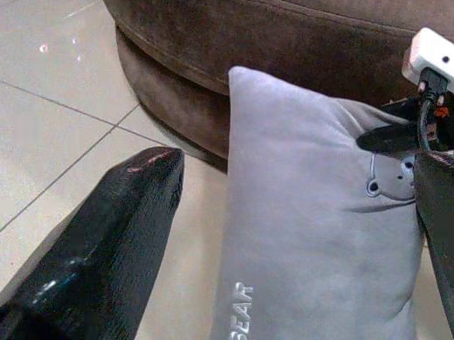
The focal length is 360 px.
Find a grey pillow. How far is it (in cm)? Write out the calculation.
Location: (321, 253)
Edges: (228, 203), (415, 217)
Size in the image = √((415 − 228)² + (217 − 203)²) = 188 px
Real size ≈ 17.7 cm
Depth = focal length × real size / size in the image = 360 × 17.7 / 188 = 33.9 cm
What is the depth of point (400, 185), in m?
0.317
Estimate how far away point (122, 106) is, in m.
0.735
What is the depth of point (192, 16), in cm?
42.6
